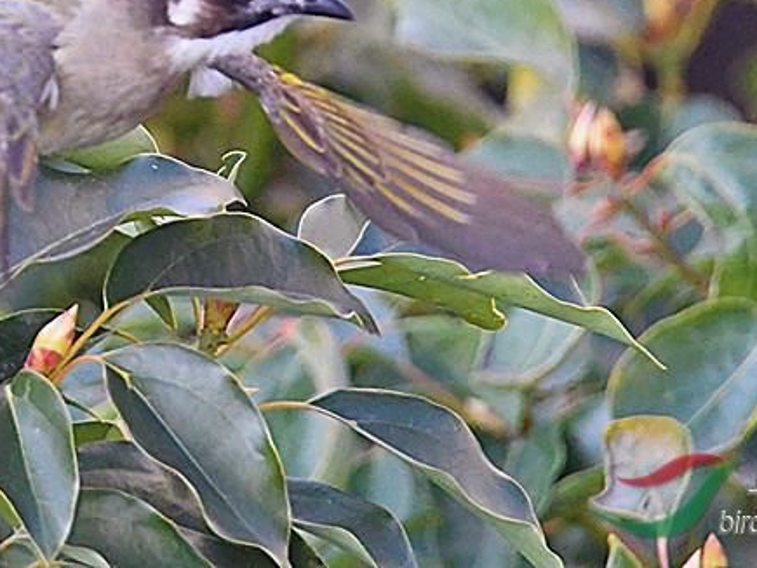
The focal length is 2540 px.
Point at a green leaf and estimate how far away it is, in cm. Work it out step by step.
Location: (481, 288)
Edges: (341, 267), (648, 354)
Size in pixels = √((648 − 341)² + (354 − 267)²) = 319 px
Real size ≈ 5.4 cm
Distance = focal length × real size / size in pixels = 2540 × 5.4 / 319 = 43.0 cm
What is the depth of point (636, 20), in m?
0.72
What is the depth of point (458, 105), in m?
0.76
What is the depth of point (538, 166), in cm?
58.2
